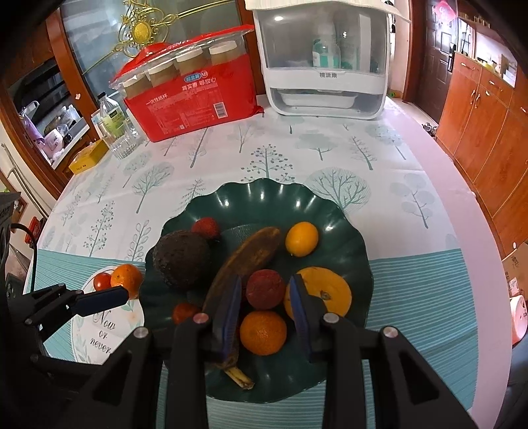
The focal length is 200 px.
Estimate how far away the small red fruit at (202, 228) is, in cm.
22.1
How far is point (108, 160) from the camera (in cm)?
45.0
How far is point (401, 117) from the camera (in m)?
0.354
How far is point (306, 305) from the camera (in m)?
0.089
